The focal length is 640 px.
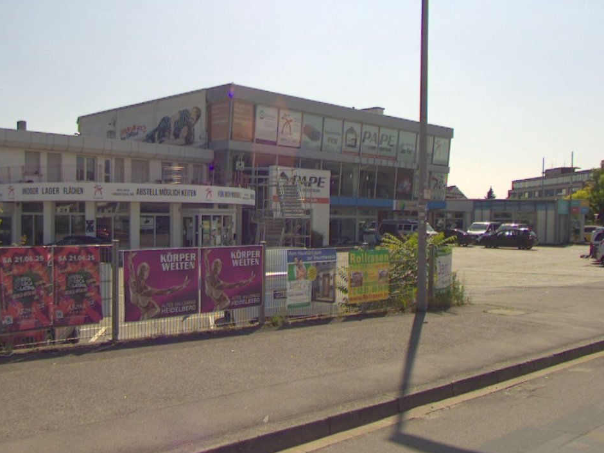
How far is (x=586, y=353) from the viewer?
31.3ft

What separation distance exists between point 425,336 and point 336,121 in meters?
43.4

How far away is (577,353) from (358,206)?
47.0m

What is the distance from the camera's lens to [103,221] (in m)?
30.7

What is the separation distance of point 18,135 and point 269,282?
2648cm

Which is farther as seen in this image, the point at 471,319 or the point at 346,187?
the point at 346,187

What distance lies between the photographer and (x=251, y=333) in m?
8.25

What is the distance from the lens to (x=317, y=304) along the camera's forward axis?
10.4 metres

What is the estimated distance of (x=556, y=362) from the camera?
873 cm

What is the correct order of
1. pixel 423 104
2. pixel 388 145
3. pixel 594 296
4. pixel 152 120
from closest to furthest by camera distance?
pixel 423 104, pixel 594 296, pixel 152 120, pixel 388 145

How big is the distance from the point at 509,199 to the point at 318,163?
22.2m

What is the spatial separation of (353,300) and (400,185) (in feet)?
162

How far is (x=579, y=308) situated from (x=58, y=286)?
11.3 metres

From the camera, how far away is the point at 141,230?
104 ft

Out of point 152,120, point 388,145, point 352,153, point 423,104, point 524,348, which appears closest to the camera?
point 524,348

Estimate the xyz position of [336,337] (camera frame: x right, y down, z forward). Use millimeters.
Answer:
(416, 1389, 8420)

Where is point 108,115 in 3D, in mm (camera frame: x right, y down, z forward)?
(-16072, -9016, 51477)

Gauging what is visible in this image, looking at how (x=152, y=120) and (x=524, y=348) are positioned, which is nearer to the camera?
(x=524, y=348)

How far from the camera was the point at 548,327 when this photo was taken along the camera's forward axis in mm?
10885

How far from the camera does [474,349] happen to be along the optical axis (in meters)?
8.46

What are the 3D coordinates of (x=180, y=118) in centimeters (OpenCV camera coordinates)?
(-878, -753, 4545)

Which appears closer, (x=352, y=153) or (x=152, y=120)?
(x=152, y=120)

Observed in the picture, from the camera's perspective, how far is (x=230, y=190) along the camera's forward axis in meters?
33.8
